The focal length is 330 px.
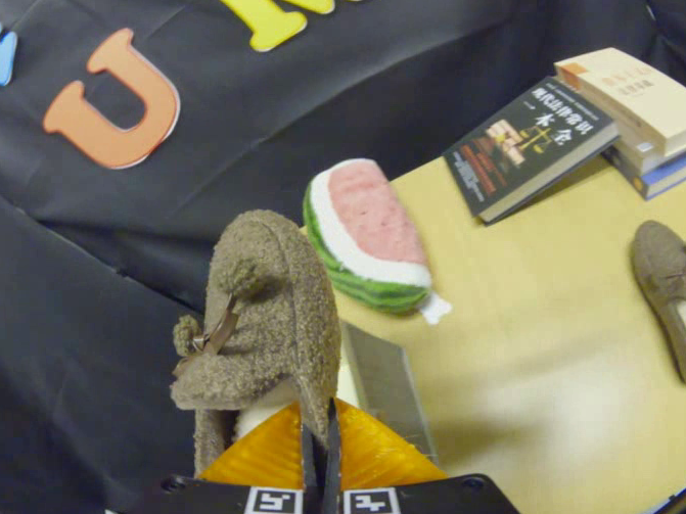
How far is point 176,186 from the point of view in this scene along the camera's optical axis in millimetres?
682

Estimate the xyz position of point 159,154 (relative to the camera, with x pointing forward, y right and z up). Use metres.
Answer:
(0.617, -0.404, 0.261)

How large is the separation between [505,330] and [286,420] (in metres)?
0.338

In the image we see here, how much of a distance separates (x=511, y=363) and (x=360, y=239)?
0.261 metres

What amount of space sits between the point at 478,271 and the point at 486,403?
20.7cm

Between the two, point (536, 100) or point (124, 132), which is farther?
point (124, 132)

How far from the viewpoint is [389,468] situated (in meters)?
0.082

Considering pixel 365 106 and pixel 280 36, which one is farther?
pixel 365 106

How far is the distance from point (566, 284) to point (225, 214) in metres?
0.723

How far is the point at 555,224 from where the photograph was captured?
40.0cm

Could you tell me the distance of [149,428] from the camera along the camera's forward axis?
736 millimetres

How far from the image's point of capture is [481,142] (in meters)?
0.485

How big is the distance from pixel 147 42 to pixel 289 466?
0.747m

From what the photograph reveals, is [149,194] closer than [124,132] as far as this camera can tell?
No

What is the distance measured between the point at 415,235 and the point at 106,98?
2.307ft

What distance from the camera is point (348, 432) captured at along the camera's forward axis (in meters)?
0.108

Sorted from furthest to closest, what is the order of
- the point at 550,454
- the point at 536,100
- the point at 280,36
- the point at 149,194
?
1. the point at 149,194
2. the point at 280,36
3. the point at 536,100
4. the point at 550,454

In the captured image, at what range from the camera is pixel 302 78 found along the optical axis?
53.9 centimetres

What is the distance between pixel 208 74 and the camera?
503mm

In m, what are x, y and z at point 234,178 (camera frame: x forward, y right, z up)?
(0.692, -0.242, 0.203)

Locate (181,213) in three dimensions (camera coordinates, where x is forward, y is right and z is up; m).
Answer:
(0.738, -0.398, 0.124)

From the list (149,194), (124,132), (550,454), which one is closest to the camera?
(550,454)

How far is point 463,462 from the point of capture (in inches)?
11.76
